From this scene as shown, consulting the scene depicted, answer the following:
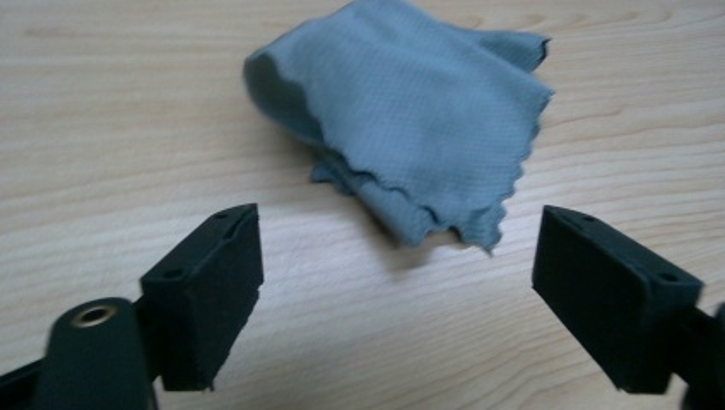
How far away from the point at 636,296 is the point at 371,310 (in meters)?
0.085

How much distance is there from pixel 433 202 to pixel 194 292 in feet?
0.342

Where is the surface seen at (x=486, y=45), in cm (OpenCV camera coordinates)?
(6.9, -9.0, 20.7)

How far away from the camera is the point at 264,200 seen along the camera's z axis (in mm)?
152

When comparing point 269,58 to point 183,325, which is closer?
point 183,325

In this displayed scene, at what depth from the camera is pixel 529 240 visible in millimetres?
158

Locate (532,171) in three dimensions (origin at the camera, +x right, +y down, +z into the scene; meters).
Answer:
(0.083, -0.016, 0.180)

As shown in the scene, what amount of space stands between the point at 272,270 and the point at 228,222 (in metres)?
0.058

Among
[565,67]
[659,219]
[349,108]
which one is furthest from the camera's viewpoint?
[565,67]

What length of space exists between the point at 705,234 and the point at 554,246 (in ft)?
0.467

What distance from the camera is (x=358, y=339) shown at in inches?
5.03

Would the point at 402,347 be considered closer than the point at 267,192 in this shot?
Yes

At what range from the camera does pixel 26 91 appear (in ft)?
0.548

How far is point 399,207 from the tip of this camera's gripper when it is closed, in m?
0.027

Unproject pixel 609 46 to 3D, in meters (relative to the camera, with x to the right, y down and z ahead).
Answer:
(0.168, -0.108, 0.251)

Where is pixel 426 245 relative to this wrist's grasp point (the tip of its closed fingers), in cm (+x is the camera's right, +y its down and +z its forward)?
(1.6, 0.9, 3.7)

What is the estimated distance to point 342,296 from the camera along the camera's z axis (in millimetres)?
135

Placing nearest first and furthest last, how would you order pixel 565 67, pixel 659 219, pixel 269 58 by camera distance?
pixel 269 58, pixel 659 219, pixel 565 67

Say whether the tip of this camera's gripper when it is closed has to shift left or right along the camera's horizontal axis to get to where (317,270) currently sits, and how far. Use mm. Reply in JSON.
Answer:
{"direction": "left", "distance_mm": 27}

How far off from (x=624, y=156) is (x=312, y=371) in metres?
0.189

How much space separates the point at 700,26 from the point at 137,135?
39.0 cm

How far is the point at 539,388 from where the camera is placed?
0.413 ft

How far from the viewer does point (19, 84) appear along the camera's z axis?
0.553ft

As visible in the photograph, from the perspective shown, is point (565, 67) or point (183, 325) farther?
point (565, 67)

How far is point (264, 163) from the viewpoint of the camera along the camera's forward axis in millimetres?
163

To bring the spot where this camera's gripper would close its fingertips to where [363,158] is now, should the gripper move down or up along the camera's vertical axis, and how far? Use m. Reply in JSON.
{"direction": "up", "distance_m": 0.026}

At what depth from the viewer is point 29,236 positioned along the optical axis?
0.132 meters
